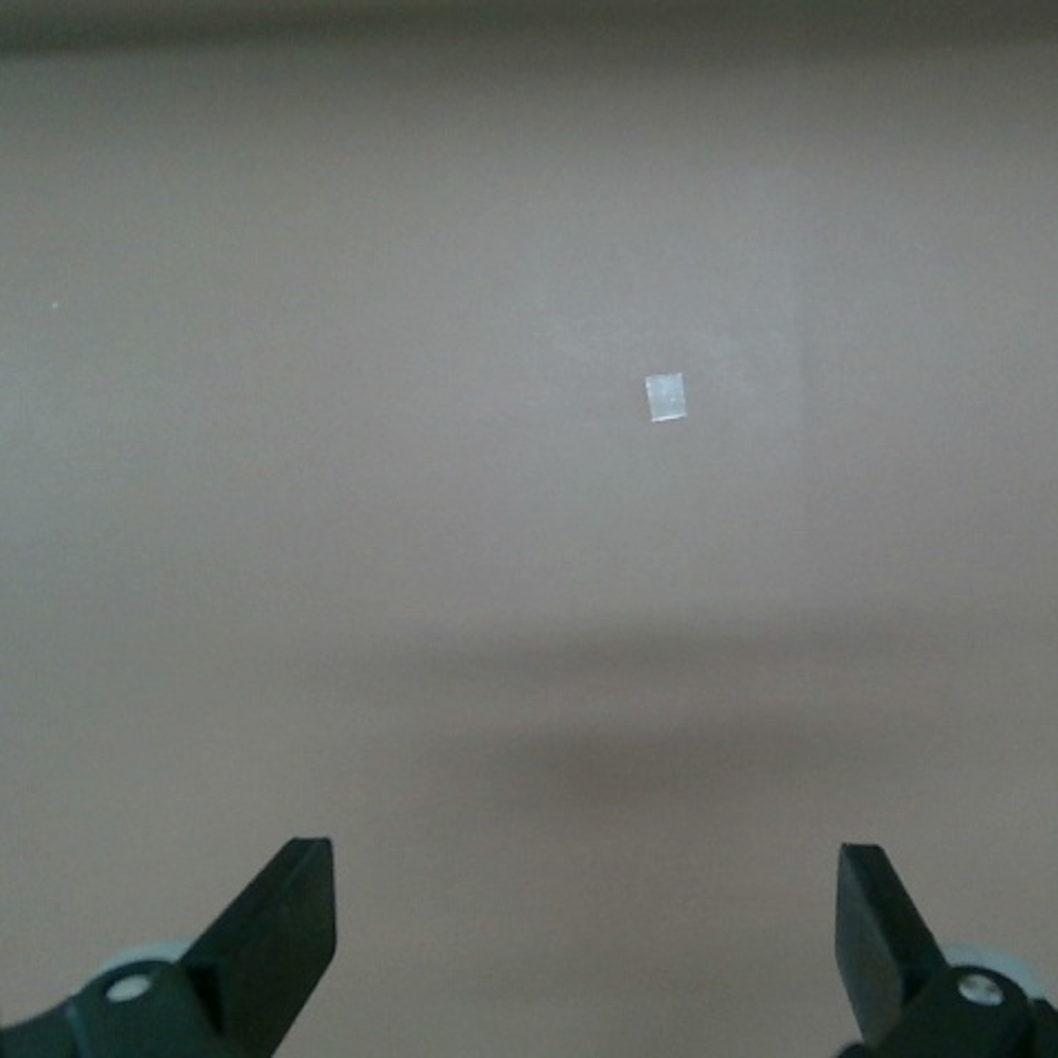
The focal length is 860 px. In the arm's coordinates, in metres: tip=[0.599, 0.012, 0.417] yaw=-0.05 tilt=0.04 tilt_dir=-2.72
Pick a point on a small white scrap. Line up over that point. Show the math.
Small white scrap: pixel (666, 386)
Going straight down, the gripper lands at: (647, 563)
Error right in the picture: about 0.015 m
Error up in the picture: about 0.121 m
Picture right, in the arm's axes = (cos(yaw), sin(yaw)) = (cos(-0.05), sin(-0.05)) = (0.999, -0.050)
Picture up, in the arm's axes = (-sin(yaw), cos(yaw)) = (0.050, 0.999)
Move = error right * picture right + error up * picture up = 0.015 * (0.999, -0.050) + 0.121 * (0.050, 0.999) = (0.021, 0.120) m
Goal = tip + move = (0.599, 0.012) + (0.021, 0.120) = (0.620, 0.132) m
Length of the move = sqrt(0.021^2 + 0.120^2) = 0.122 m
Lined up before the move (within 0.02 m)? 0.122 >= 0.02, so no
